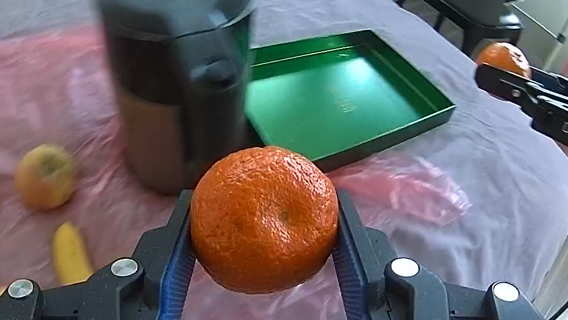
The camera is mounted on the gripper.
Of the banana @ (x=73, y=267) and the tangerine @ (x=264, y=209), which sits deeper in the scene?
banana
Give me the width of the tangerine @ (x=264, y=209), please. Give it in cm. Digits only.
4.1
